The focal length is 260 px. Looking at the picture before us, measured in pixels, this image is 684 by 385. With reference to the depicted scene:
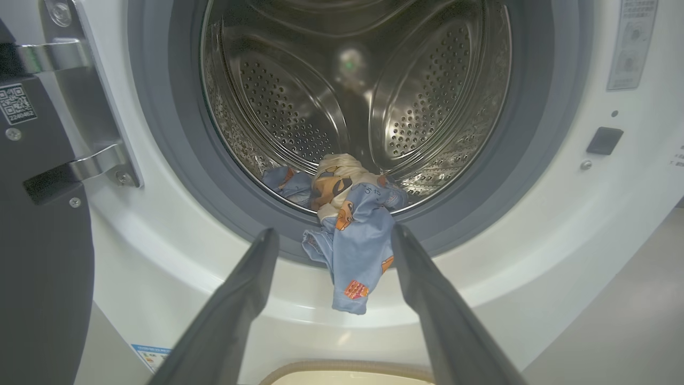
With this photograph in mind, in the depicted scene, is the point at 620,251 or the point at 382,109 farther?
the point at 382,109

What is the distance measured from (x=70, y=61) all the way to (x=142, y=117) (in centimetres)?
5.4

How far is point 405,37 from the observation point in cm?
48.5

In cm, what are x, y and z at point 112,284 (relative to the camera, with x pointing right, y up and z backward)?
(-26.9, -9.3, -30.5)

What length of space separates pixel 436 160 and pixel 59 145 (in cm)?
58.1

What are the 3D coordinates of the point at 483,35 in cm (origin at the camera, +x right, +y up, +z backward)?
(27.0, 32.1, -48.3)

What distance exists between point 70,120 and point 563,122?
1.262 ft

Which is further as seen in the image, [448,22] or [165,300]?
[448,22]

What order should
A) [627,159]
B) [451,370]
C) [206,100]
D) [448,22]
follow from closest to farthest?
1. [451,370]
2. [627,159]
3. [206,100]
4. [448,22]

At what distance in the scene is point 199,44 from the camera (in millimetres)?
242

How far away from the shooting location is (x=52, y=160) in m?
0.170

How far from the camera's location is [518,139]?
22.5 cm

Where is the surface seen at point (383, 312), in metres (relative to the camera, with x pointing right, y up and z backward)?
(0.055, -0.134, -0.329)

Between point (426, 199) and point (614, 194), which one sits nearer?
point (614, 194)

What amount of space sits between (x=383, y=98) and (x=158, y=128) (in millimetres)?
442

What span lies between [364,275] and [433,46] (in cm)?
47.7

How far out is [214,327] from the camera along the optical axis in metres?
0.065

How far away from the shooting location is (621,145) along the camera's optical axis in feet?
0.687

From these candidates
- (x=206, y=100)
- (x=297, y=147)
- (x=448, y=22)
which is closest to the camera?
(x=206, y=100)

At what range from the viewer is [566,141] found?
0.215m

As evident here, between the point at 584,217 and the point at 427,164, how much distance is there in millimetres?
370

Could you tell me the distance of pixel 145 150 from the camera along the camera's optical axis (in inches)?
8.89

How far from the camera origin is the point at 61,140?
174 millimetres
